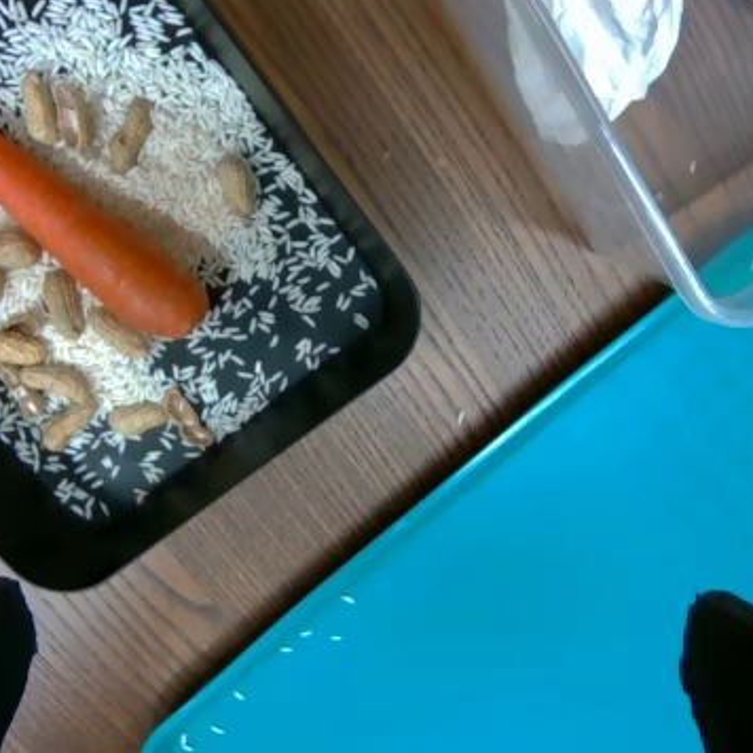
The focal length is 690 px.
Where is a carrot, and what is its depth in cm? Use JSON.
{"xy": [106, 252], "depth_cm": 24.6}
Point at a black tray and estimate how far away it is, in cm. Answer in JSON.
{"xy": [64, 551], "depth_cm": 28.4}
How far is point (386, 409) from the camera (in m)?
0.296
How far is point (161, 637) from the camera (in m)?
0.318
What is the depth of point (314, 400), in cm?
28.3
